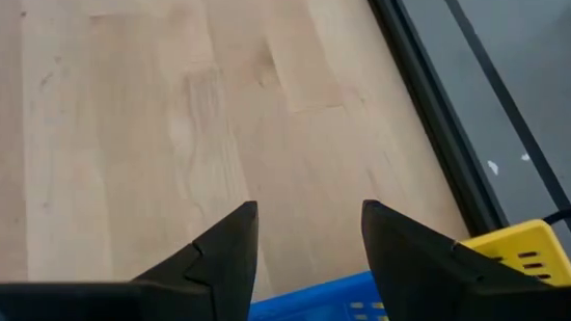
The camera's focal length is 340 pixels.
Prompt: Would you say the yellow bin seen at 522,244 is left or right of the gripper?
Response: Pretty sure it's right.

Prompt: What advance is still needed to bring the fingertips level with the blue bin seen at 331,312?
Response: It's 7.0 centimetres.

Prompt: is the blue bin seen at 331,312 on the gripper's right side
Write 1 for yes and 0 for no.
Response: 1

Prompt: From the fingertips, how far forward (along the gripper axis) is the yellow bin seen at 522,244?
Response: Close to 8.5 centimetres.

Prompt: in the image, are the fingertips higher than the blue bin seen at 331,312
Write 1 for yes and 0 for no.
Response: 1.

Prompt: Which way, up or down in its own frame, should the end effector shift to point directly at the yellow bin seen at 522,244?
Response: It's down in the gripper's frame.

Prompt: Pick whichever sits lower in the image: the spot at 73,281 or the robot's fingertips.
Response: The spot at 73,281 is lower in the image.

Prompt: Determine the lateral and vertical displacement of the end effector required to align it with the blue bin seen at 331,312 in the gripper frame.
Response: Go 2.4 centimetres right and 11.3 centimetres down.

